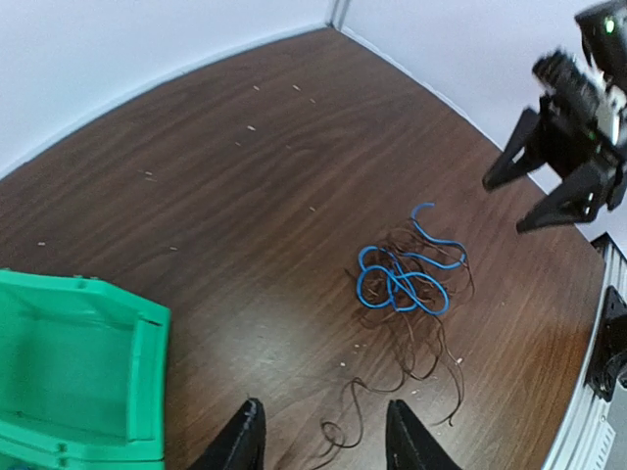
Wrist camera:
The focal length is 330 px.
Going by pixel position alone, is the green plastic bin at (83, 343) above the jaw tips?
yes

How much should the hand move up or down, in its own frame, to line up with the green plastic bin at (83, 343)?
down: 3.5 in

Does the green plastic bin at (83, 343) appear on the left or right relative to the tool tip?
left

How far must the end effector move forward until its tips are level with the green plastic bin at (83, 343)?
~4.3 in

